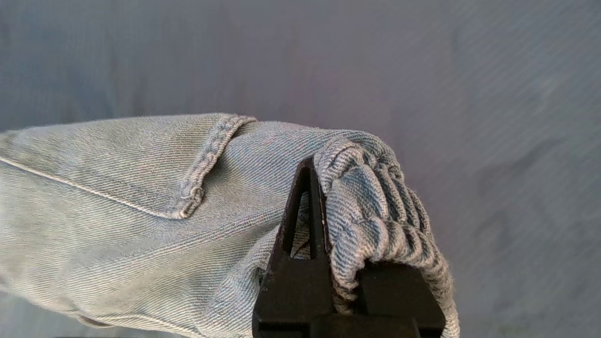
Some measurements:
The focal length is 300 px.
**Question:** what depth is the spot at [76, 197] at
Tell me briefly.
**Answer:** Approximately 0.202 metres.

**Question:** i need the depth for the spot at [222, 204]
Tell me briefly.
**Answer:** 0.177 metres.

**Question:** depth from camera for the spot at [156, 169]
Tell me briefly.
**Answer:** 0.187 metres.

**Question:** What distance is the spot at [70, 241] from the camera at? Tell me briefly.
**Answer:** It's about 0.205 metres away.

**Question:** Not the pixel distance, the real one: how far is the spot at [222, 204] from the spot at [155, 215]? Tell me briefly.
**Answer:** It comes to 0.048 metres.

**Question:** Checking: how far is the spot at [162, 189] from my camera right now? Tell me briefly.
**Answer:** It's about 0.188 metres away.

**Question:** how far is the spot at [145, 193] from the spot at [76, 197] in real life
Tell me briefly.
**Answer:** 0.054 metres or so.

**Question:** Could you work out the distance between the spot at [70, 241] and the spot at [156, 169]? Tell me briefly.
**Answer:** roughly 0.086 metres

